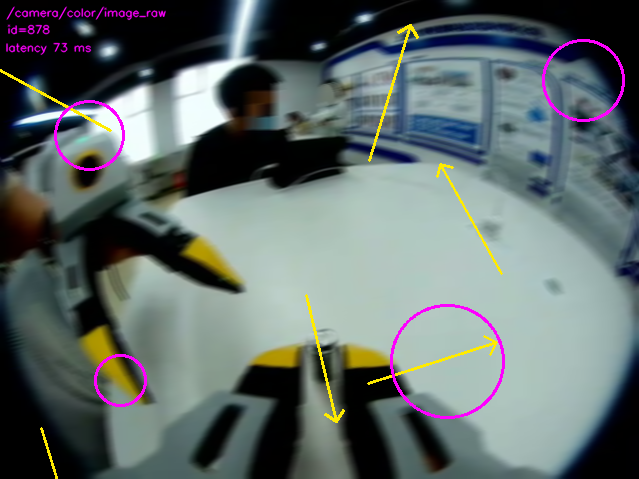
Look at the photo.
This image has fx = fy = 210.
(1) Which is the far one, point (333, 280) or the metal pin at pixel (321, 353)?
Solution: point (333, 280)
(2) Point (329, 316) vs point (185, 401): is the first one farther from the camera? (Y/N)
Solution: Y
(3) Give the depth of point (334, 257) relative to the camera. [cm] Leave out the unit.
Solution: 26.4
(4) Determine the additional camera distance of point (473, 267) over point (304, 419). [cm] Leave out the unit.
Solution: 12.5
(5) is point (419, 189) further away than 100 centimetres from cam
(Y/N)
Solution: N
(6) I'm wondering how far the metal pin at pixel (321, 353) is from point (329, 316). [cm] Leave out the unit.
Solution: 8.4
